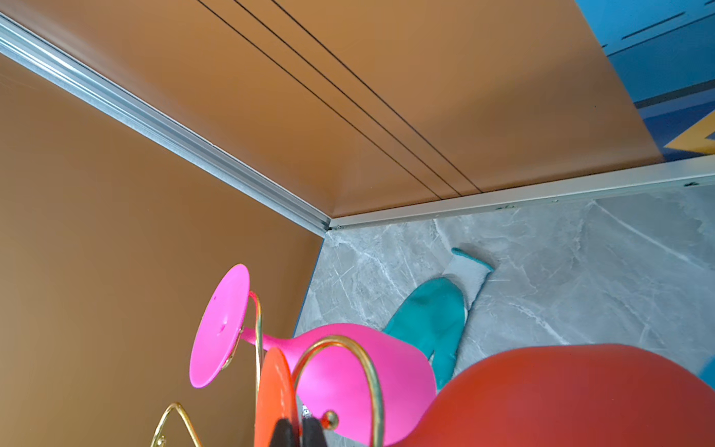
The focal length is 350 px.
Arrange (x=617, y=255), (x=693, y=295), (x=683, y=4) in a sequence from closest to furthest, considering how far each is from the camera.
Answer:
(x=683, y=4), (x=693, y=295), (x=617, y=255)

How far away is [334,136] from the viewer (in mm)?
559

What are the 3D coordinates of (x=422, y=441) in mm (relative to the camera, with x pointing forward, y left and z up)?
(113, -20, -65)

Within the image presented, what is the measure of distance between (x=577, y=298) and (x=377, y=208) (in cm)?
40.9

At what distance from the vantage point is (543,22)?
1.085 ft

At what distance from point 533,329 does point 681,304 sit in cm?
11.9

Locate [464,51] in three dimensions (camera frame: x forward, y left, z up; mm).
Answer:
(371, -100, 158)

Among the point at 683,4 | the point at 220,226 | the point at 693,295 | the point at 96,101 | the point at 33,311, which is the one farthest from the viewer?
the point at 220,226

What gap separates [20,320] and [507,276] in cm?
75.0

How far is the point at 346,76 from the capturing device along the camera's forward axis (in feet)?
1.429

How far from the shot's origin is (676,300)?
0.357 metres

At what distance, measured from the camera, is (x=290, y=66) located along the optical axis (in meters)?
0.443

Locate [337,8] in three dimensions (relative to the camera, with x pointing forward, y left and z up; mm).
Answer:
(357, 23, 201)

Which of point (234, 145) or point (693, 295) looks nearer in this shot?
point (693, 295)

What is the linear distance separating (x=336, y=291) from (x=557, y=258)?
0.387 meters

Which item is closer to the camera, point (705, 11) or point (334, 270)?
point (705, 11)

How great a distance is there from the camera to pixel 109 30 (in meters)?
0.460

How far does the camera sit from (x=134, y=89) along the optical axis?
1.919 ft

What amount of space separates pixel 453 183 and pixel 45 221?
0.693 metres

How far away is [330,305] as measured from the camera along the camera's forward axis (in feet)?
2.290

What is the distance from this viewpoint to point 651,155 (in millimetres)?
434

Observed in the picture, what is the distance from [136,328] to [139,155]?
318mm

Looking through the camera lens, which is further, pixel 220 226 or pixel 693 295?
pixel 220 226
